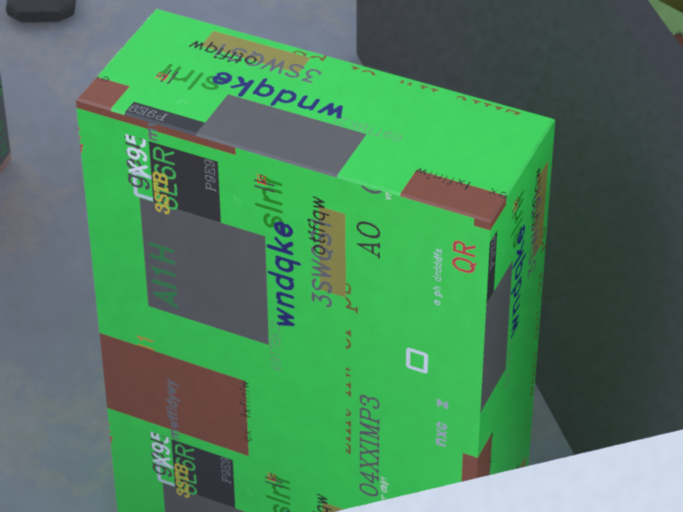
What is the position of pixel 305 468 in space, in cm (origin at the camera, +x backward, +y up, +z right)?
(-83.2, -7.7, -1.3)

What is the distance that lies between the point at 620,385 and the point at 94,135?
223 millimetres

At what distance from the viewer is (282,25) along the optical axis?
1.140 meters

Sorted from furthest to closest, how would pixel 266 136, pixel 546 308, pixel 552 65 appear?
1. pixel 546 308
2. pixel 552 65
3. pixel 266 136

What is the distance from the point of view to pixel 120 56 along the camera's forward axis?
778 mm

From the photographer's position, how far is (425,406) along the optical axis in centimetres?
78.2

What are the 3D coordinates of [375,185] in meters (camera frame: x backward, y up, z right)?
(-0.728, 0.022, 0.011)

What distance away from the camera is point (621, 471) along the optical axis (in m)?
0.381

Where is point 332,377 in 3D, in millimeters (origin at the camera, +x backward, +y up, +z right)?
(-793, -42, -3)

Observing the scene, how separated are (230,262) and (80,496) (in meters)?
0.173

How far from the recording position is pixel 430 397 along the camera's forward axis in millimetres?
778

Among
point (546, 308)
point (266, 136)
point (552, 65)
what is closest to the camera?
point (266, 136)

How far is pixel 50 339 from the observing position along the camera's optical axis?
97.5 centimetres

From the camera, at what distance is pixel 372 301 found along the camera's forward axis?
0.761 m

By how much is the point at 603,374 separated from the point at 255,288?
6.26 inches

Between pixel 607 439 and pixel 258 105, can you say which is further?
pixel 607 439

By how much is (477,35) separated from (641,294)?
166 millimetres

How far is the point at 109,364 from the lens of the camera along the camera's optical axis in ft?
2.765

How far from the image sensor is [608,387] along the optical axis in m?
0.867

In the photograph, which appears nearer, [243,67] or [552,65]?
[243,67]

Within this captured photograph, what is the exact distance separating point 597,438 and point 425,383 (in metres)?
0.140

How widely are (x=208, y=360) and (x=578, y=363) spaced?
0.160m

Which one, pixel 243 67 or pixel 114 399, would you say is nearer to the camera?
pixel 243 67
